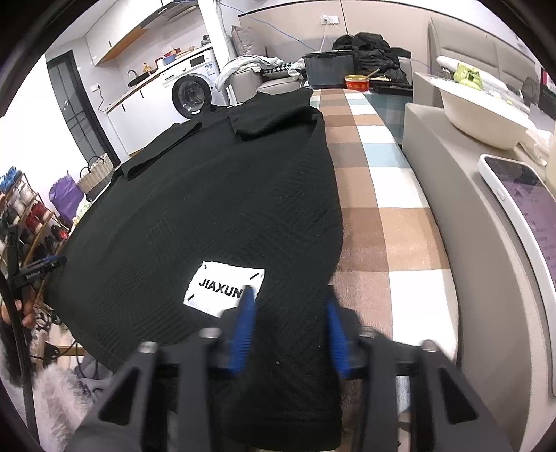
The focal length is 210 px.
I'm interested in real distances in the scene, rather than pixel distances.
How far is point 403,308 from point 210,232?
0.18 m

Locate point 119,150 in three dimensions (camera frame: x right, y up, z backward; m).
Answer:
(-2.445, 1.261, -2.161)

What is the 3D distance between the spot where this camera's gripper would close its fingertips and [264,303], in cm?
1.9

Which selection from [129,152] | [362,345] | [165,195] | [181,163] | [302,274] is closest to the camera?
[362,345]

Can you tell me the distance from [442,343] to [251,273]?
0.15 metres

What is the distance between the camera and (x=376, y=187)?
0.20 metres

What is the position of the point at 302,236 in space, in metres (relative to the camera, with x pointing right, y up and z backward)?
(0.012, 0.000, -0.164)

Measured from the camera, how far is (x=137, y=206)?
0.28 meters

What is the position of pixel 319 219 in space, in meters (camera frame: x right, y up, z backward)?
(0.027, 0.014, -0.170)

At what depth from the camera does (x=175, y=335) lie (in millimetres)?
131

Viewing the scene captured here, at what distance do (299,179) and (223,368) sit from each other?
0.18m

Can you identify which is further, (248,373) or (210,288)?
(210,288)

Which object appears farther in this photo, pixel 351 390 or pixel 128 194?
pixel 128 194

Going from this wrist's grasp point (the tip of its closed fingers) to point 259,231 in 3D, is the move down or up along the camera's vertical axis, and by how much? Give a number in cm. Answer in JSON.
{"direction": "up", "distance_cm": 4.1}

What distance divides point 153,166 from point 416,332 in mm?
499

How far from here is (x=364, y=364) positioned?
0.07 meters

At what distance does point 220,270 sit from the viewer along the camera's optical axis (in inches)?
6.42

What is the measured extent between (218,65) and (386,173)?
204.4 centimetres

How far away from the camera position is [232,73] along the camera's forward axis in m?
1.30

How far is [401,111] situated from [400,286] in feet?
3.40

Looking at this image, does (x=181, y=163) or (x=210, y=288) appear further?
(x=181, y=163)

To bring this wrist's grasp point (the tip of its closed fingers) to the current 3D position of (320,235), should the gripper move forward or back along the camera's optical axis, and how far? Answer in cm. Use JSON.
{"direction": "forward", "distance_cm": 3.1}

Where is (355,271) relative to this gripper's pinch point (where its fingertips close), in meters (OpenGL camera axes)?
(0.048, 0.012, -0.016)

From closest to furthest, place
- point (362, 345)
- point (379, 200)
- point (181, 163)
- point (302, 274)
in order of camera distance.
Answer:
point (362, 345) → point (302, 274) → point (379, 200) → point (181, 163)

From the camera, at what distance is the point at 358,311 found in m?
0.13

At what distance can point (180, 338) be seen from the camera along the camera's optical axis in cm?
12.9

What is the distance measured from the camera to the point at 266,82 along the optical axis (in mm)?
1442
